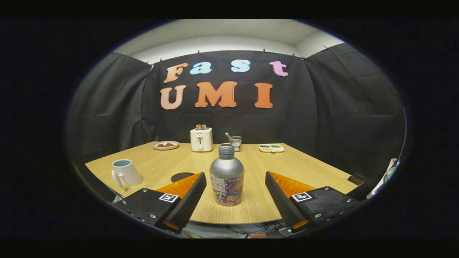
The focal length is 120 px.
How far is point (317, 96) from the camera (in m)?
0.849
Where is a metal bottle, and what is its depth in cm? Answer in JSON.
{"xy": [227, 167], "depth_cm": 20.2}
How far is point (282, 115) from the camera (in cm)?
94.3
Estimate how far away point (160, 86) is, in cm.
100.2
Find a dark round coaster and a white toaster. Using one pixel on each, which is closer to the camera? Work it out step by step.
Dark round coaster: pixel (180, 176), depth ~ 36.9 cm
White toaster: pixel (199, 135), depth ~ 69.0 cm
Compare the depths: 36.9 < 69.0
Answer: dark round coaster
